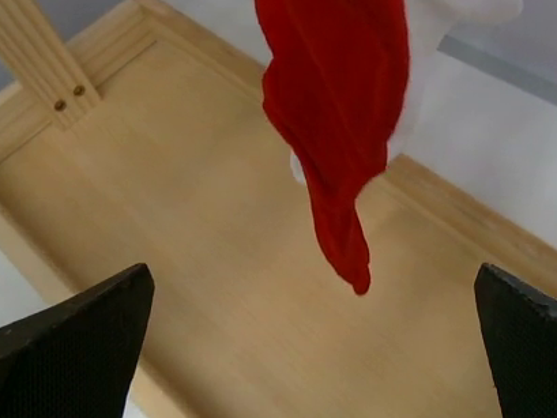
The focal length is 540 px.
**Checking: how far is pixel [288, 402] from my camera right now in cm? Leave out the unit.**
35.0

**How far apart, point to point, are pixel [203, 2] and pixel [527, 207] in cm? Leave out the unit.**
38.5

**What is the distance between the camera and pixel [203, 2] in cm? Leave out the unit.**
56.4

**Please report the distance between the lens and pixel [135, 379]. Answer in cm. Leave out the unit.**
32.7

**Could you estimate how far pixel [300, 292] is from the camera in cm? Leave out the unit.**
38.5

